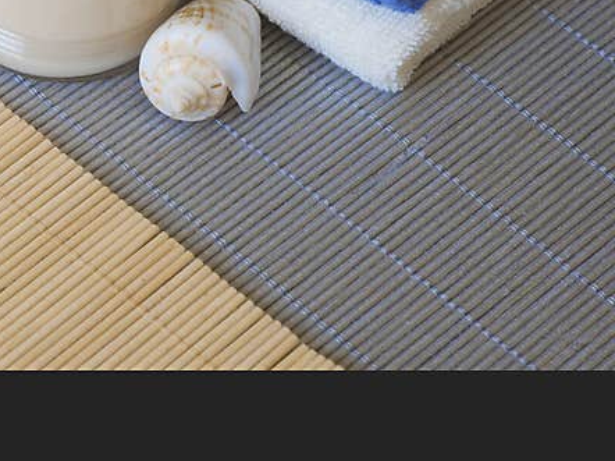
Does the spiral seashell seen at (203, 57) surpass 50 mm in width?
no
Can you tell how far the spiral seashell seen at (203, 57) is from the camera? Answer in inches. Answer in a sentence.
Along the camera's viewing axis, the spiral seashell seen at (203, 57) is 27.0 in out.
